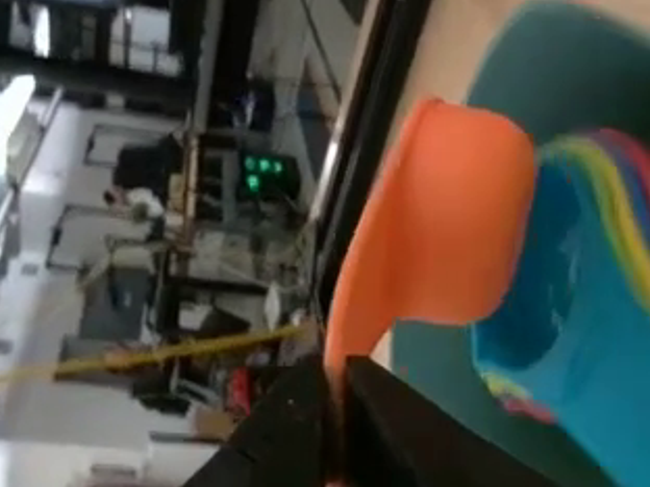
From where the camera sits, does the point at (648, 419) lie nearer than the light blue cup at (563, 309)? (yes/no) Yes.
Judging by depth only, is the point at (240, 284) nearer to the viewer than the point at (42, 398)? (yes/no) Yes.
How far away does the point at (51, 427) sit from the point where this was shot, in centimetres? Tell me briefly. Roughly 506.9 cm from the viewpoint.
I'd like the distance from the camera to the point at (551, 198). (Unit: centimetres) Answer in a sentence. I'd estimate 20.5 cm.
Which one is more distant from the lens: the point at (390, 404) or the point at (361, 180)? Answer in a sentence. I'd go with the point at (361, 180).
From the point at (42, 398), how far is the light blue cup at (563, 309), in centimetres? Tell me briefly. 553.9 cm
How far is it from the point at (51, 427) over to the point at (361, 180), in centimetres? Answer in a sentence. I get 520.1 cm.
